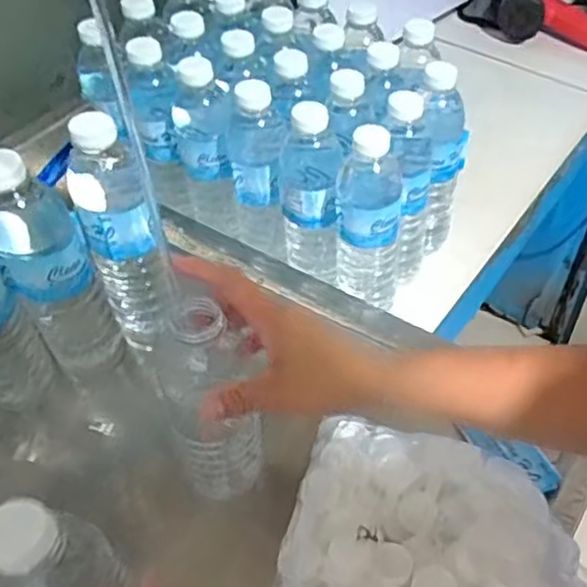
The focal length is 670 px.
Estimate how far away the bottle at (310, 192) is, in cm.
61.8
